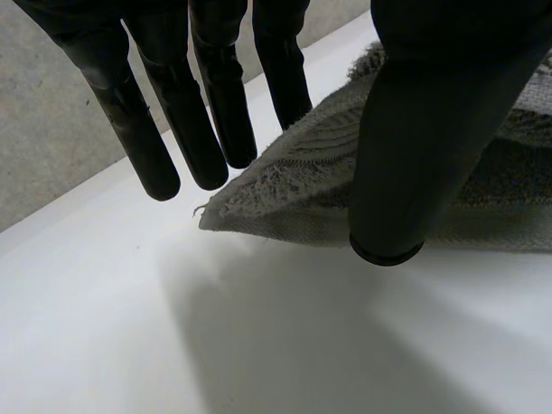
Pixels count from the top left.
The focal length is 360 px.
Could you estimate how far point (8, 7) is from the camera? Roughly is fine. Tell me briefly.
Point (8, 7) lies at roughly 48 cm from the camera.
Please estimate how far point (142, 313) lies from point (312, 23). Roughly is fine. Tell me briefly.
As the crow flies, point (142, 313) to point (312, 23) is 63 cm.
distance camera point (312, 23)
Roughly is fine. Tell me briefly.
Point (312, 23) is at a depth of 68 cm.
How far back from the lens is point (142, 313)? Roughly is fine. Tell me briefly.
The z-distance from the camera to point (142, 313) is 27 cm.
In this picture, how far from the camera is point (35, 259)? Roughly is fine. Use a full sentence.
From the viewpoint of this photo, point (35, 259) is 41 cm away.
distance from camera to point (75, 117)? Roughly is fine. Use a full sentence.
From the look of it, point (75, 117) is 55 cm from the camera.
